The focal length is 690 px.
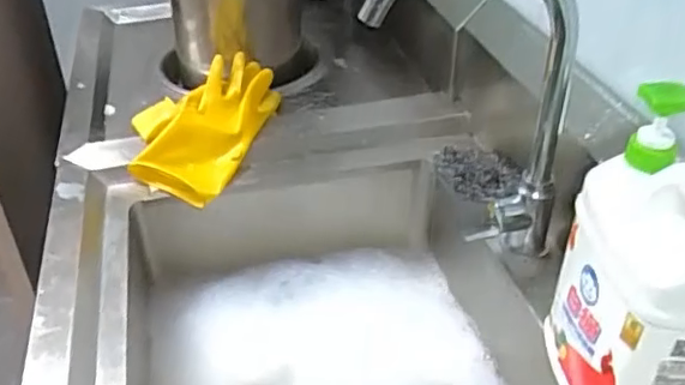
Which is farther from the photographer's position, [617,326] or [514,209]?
[514,209]

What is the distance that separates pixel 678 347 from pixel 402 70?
979mm

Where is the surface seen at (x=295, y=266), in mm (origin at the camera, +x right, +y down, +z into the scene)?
(-64, 99, 912)

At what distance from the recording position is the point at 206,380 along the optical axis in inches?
30.96

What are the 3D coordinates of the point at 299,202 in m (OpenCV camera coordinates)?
(-0.058, 0.013, 0.895)

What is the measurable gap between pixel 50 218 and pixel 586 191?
58.9 centimetres

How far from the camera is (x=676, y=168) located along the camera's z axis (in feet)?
1.544

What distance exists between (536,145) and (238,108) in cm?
40.4

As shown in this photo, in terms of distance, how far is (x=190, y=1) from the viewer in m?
1.051

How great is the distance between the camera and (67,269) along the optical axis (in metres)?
0.696

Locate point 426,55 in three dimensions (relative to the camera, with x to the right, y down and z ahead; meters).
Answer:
(0.158, -0.262, 1.345)

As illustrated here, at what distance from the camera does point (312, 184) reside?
2.902 feet

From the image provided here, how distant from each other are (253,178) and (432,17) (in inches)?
21.47

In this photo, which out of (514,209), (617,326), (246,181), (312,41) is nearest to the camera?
(617,326)

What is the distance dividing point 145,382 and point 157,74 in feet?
1.842

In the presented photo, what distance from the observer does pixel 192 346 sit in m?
0.819

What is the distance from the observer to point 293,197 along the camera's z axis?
2.915ft

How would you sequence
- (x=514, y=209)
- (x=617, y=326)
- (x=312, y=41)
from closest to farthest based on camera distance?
(x=617, y=326)
(x=514, y=209)
(x=312, y=41)

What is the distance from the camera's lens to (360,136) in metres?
0.911

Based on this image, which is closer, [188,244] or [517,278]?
[517,278]

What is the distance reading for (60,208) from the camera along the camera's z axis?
80.0 cm

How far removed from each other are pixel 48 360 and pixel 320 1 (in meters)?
0.905

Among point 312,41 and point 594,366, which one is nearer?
point 594,366
